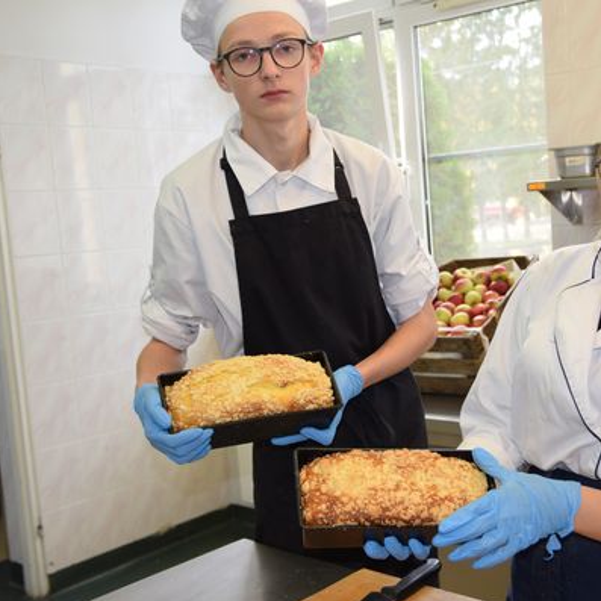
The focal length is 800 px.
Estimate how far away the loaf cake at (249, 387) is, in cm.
139.2
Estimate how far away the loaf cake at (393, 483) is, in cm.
121.2
